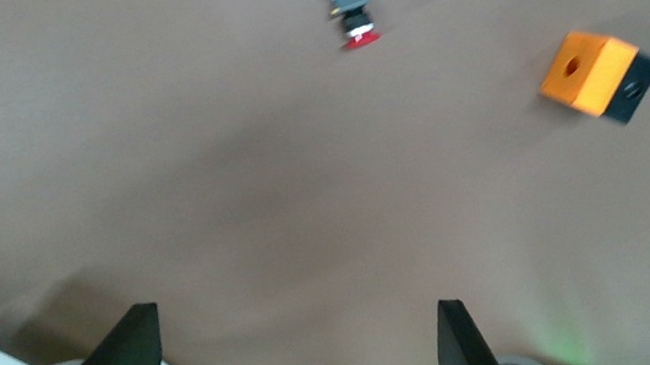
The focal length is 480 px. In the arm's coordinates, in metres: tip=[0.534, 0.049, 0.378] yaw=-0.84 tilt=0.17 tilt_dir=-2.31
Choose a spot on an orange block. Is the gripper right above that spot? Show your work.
Orange block: pixel (591, 63)
Spot straight below the gripper: (309, 94)
Offset right in the picture ≈ 0.282 m
Offset up in the picture ≈ 0.040 m
Picture right, in the arm's axes = (cos(yaw), sin(yaw)) = (cos(-0.84), sin(-0.84)) = (0.667, -0.745)
Picture up, in the arm's axes = (-sin(yaw), cos(yaw)) = (0.745, 0.667)
Move = offset right * picture right + offset up * picture up = 0.282 * (0.667, -0.745) + 0.040 * (0.745, 0.667) = (0.218, -0.183) m
Goal = tip + move = (0.534, 0.049) + (0.218, -0.183) = (0.752, -0.134) m
Length of the move = sqrt(0.218^2 + (-0.183)^2) = 0.285 m
Lined up (within 0.02 m)? 0.285 >= 0.02, so no
